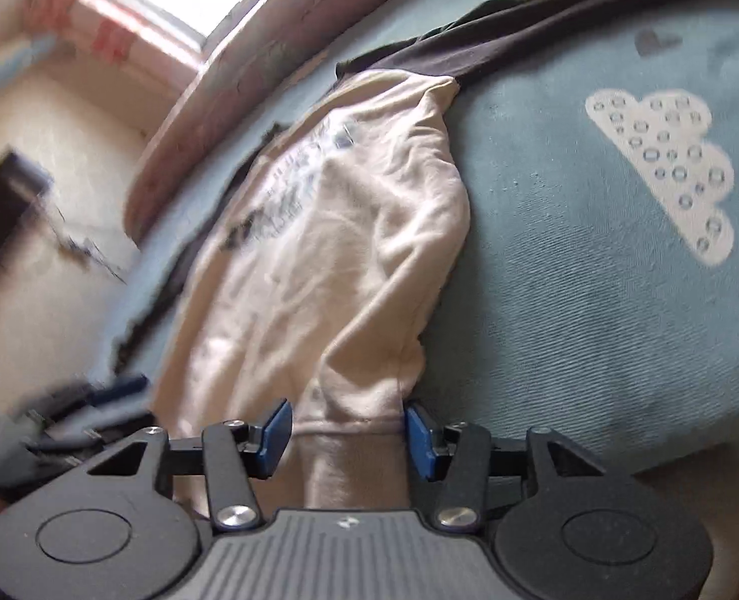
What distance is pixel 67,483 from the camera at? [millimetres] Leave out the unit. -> 49
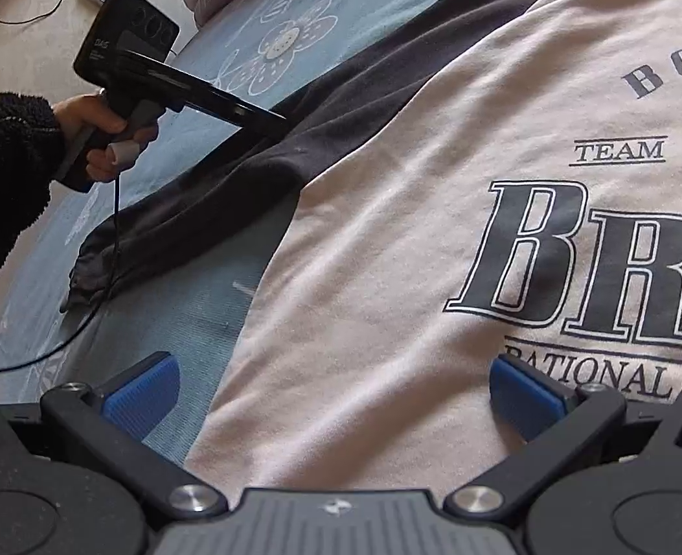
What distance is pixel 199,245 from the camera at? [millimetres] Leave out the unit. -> 328
